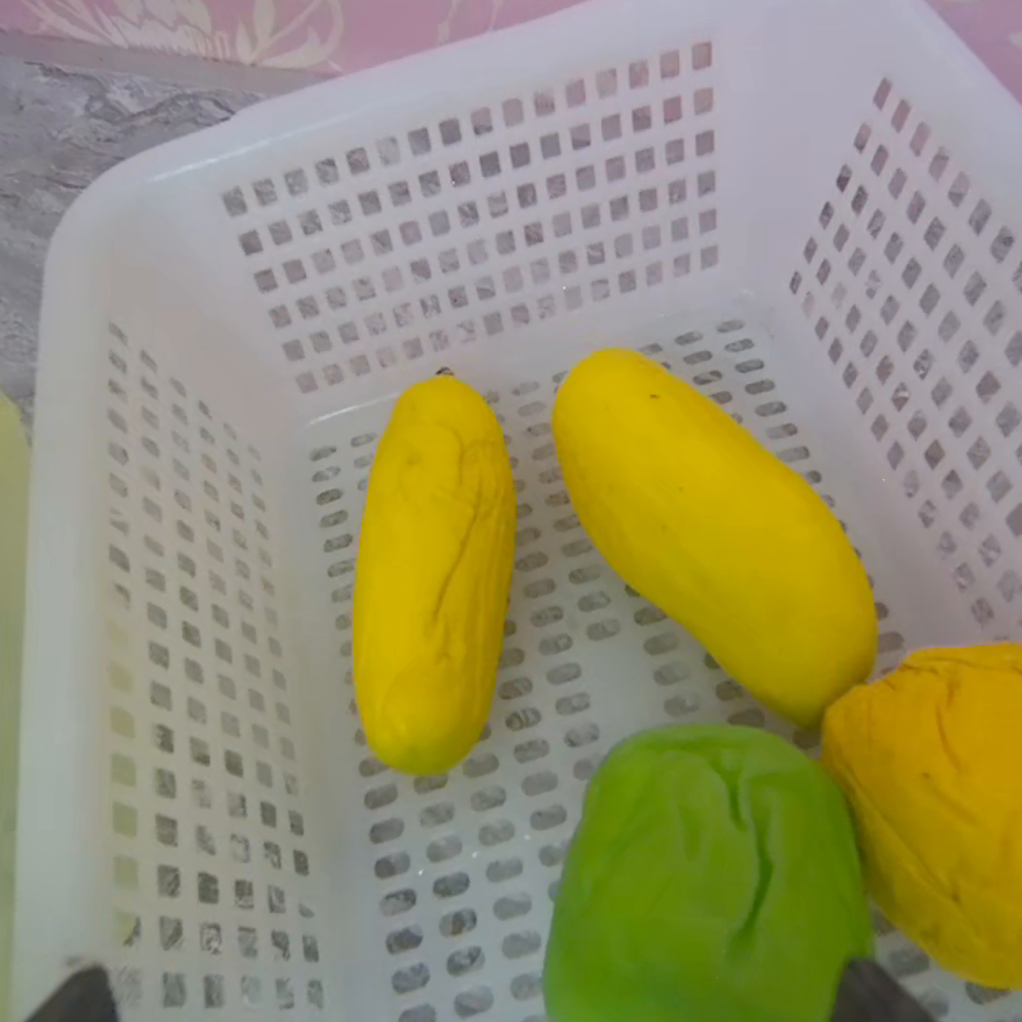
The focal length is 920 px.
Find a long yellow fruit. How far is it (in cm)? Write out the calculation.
Position in the image: (437, 517)
Endpoints: (408, 772), (456, 378)
Size in the image = √((456 − 408)² + (772 − 378)²) = 397 px
Physical size ≈ 11.7 cm
Depth = focal length × physical size ÷ size in the image = 920 × 11.7 ÷ 397 = 27.1 cm
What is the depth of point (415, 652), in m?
0.252
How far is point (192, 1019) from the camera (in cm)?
19.8
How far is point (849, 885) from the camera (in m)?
0.193
